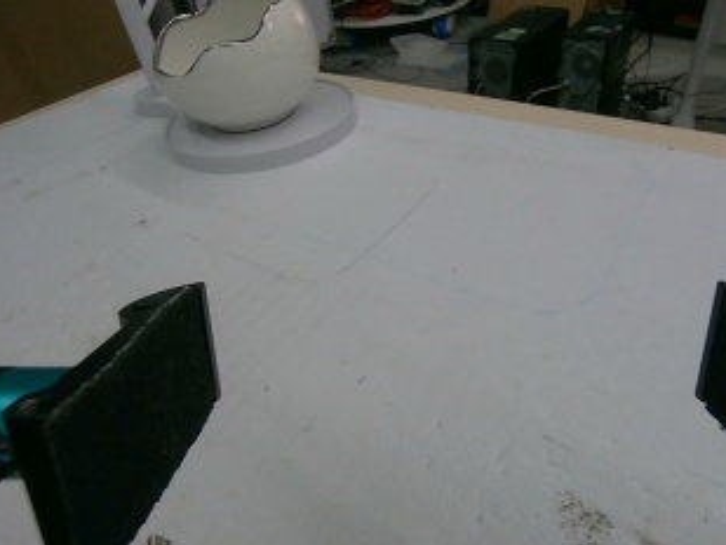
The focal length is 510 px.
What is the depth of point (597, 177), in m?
0.343
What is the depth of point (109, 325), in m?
0.280
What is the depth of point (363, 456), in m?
0.206
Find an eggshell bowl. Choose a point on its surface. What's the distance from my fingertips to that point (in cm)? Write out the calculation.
Where the fingertips would meet: at (441, 311), depth ≈ 11.2 cm
Eggshell bowl: at (238, 52), depth ≈ 36.2 cm
Ahead = object depth - fingertip depth = 36.2 - 11.2 = 25.0 cm
Right of the fingertips ≈ -12.5 cm
Down from the fingertips ≈ -16.9 cm
Distance = √(ahead² + right² + down²) = √(25.0² + (-12.5)² + (-16.9)²) = 32.7 cm
